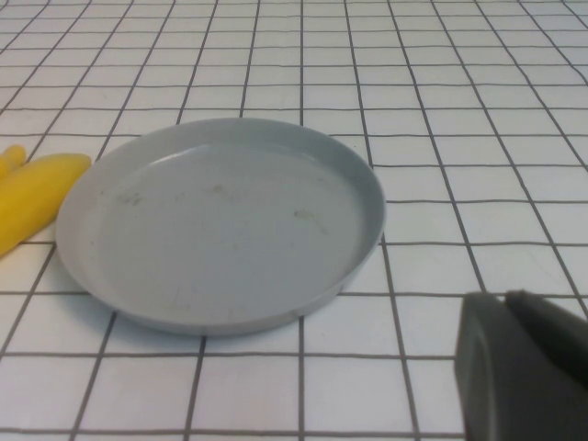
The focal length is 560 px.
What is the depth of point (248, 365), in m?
0.278
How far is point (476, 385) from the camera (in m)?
0.105
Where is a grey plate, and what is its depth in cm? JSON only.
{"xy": [220, 230], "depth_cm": 35.1}
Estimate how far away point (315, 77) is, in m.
0.530
